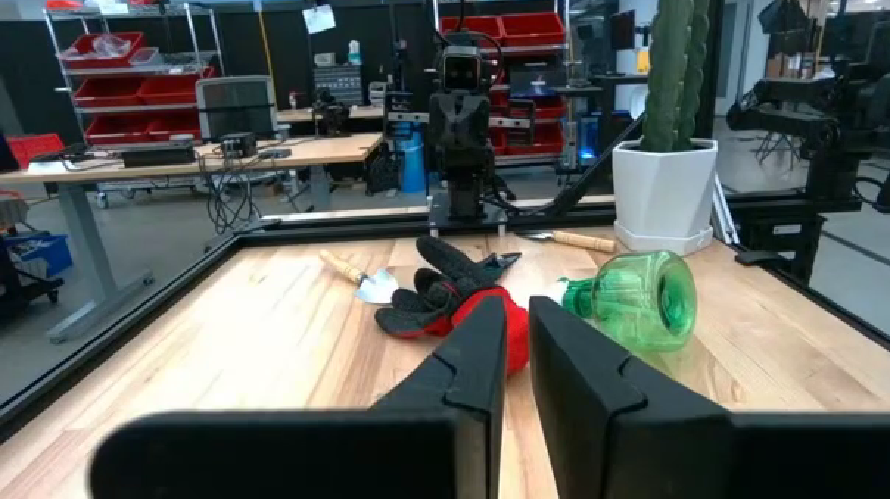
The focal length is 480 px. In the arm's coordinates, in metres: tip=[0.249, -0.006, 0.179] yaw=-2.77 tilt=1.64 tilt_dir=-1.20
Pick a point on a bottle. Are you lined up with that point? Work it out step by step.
Bottle: pixel (637, 299)
Spot straight below the gripper: below the image
Offset right in the image: about 0.120 m
Offset up in the image: about 0.269 m
Image right, in the arm's axes = (cos(yaw), sin(yaw)) = (cos(-2.77), sin(-2.77)) = (-0.932, -0.363)
Image up, in the arm's axes = (-sin(yaw), cos(yaw)) = (0.363, -0.932)
Move = offset right * image right + offset up * image up = 0.120 * (-0.932, -0.363) + 0.269 * (0.363, -0.932) = (-0.014, -0.294) m
New position = tip + move = (0.249, -0.006) + (-0.014, -0.294) = (0.235, -0.300) m
Distance to move = sqrt((-0.014)^2 + (-0.294)^2) = 0.294 m
Lined up (within 0.02 m)? 0.294 >= 0.02, so no
